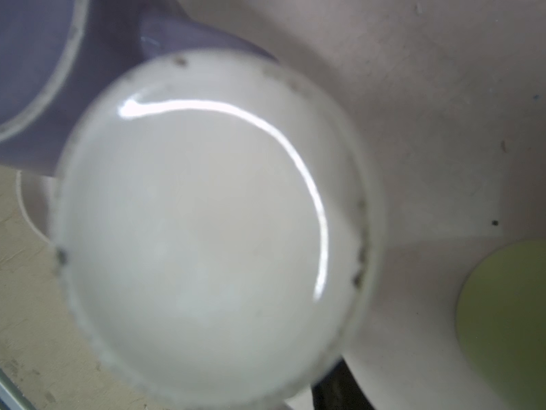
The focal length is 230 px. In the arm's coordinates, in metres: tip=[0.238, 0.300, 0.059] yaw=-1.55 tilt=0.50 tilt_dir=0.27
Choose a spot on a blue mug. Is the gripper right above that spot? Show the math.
Blue mug: pixel (42, 53)
Going straight down, the gripper lands at: (288, 293)
Offset right in the picture: about -0.052 m
Offset up in the picture: about 0.084 m
Picture right, in the arm's axes = (cos(yaw), sin(yaw)) = (cos(-1.55), sin(-1.55)) = (0.021, -1.000)
Picture up, in the arm's axes = (-sin(yaw), cos(yaw)) = (1.000, 0.021)
Move = offset right * picture right + offset up * picture up = -0.052 * (0.021, -1.000) + 0.084 * (1.000, 0.021) = (0.083, 0.054) m
New position = tip + move = (0.238, 0.300) + (0.083, 0.054) = (0.321, 0.354) m
Length of the move = sqrt(0.083^2 + 0.054^2) = 0.099 m
Lined up (within 0.02 m)? 0.099 >= 0.02, so no
